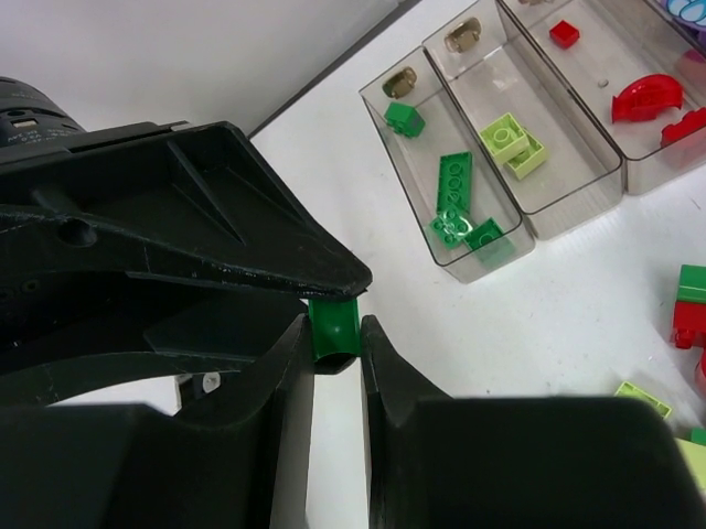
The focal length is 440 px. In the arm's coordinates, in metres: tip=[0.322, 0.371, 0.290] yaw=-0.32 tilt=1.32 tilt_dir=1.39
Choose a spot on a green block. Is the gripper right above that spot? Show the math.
Green block: at (503, 137)
Going straight down, the gripper lands at: (339, 323)
Offset right in the image ≈ 0.040 m
Offset up in the image ≈ 0.217 m
Image right, in the arm's axes = (cos(yaw), sin(yaw)) = (cos(-0.32), sin(-0.32)) = (0.949, -0.315)
Image up, in the arm's axes = (-sin(yaw), cos(yaw)) = (0.315, 0.949)
Move = offset right * image right + offset up * image up = 0.040 * (0.949, -0.315) + 0.217 * (0.315, 0.949) = (0.106, 0.193) m
New position = tip + move = (0.322, 0.371) + (0.106, 0.193) = (0.428, 0.564) m
Length of the move = sqrt(0.106^2 + 0.193^2) = 0.220 m
Lined up (within 0.02 m)? 0.220 >= 0.02, so no
